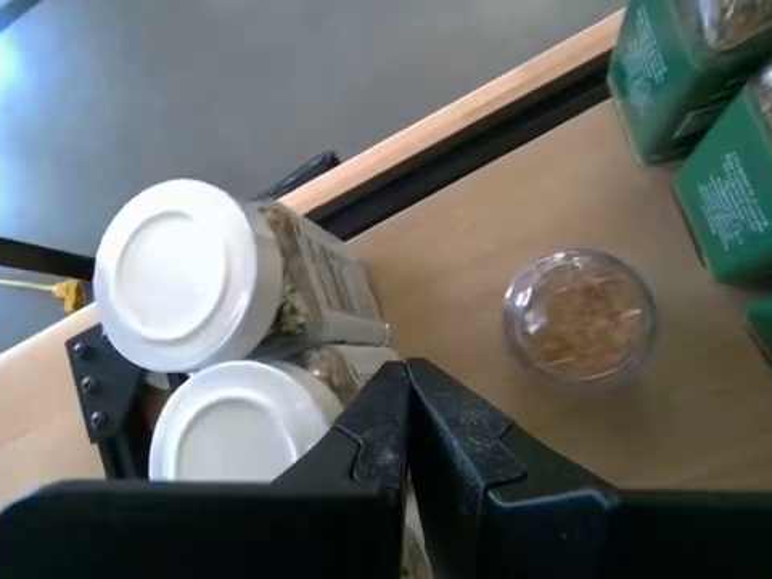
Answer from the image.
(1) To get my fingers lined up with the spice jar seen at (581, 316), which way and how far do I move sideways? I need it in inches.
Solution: Right by 2 inches.
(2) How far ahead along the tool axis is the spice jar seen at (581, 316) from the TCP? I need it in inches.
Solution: About 1 inch.
